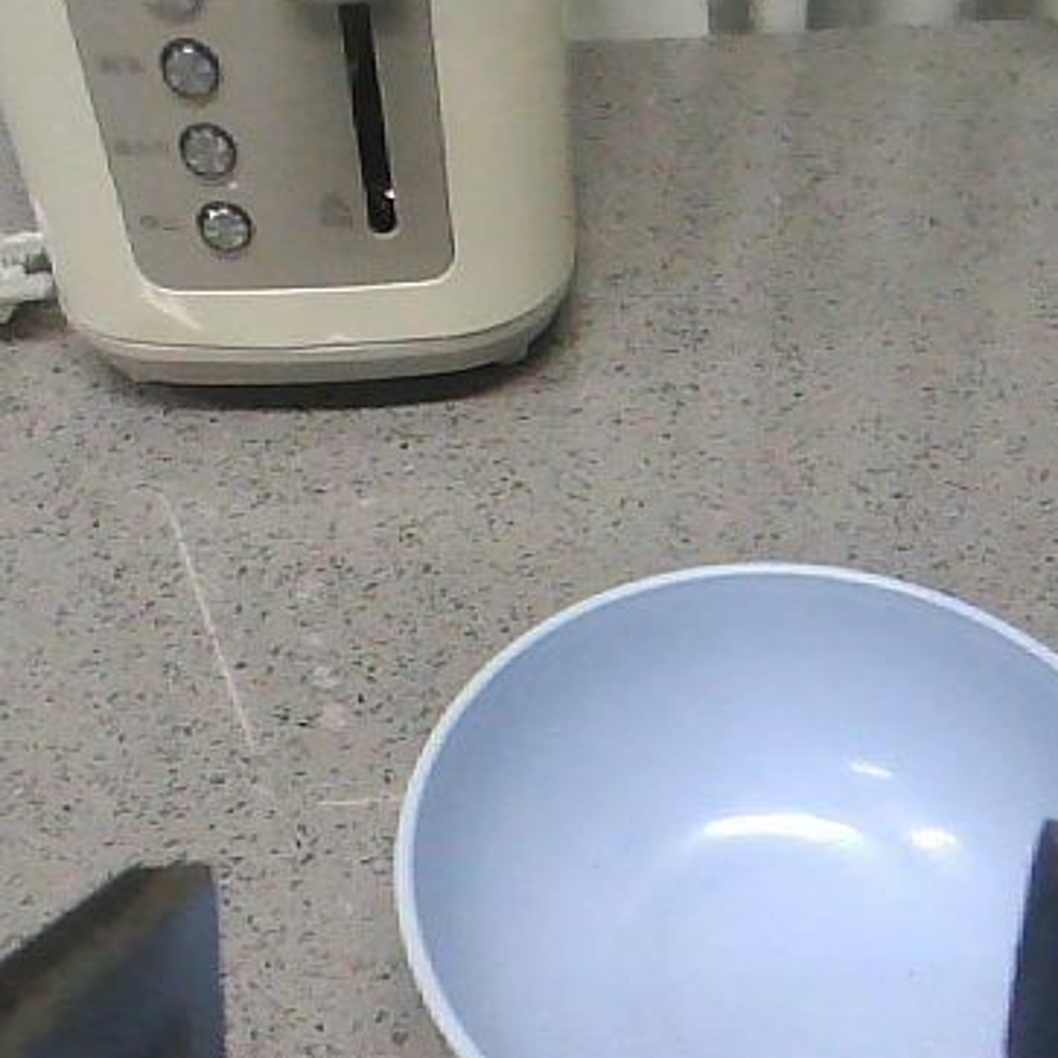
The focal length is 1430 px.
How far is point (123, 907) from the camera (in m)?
0.096
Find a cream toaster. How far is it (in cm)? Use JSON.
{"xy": [275, 158], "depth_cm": 36.0}
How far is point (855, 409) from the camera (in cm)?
41.9
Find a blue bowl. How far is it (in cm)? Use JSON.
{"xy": [797, 899], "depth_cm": 29.1}
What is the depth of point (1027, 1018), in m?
0.107
